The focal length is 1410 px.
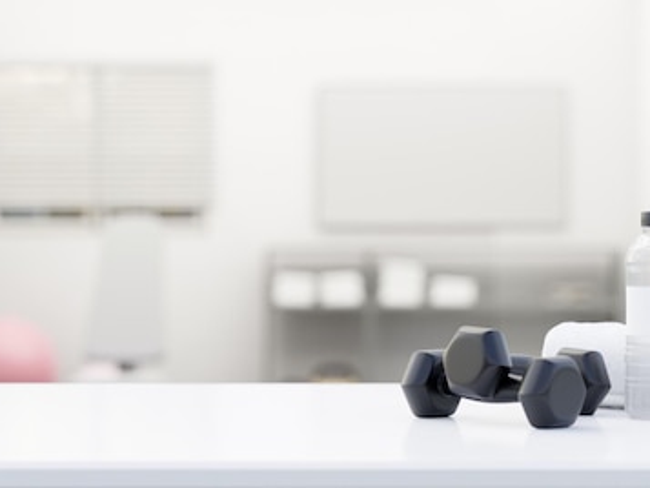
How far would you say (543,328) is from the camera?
720 cm

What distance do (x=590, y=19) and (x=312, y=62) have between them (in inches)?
57.5

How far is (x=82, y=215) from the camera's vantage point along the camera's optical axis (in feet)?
23.7

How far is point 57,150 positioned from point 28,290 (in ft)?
2.42

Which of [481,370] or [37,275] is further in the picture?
[37,275]

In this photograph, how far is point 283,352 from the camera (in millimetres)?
7079

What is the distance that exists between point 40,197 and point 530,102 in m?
2.56

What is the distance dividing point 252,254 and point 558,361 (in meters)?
6.04

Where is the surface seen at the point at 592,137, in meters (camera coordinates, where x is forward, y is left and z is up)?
(7.28, -1.38, 0.55)

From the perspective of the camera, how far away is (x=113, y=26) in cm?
720

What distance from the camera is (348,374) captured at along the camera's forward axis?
273 inches

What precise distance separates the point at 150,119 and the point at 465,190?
65.0 inches

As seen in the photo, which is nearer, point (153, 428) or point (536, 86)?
point (153, 428)

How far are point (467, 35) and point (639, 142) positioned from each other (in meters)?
1.05

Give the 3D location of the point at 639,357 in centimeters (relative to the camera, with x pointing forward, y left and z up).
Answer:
(132, -29, -11)

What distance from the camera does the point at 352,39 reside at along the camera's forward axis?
7.25m

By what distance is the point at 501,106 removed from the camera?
722 cm

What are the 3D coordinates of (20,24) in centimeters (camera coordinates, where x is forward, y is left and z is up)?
(718, 156, 113)

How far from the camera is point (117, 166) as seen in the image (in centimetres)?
720

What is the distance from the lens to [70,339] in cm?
722
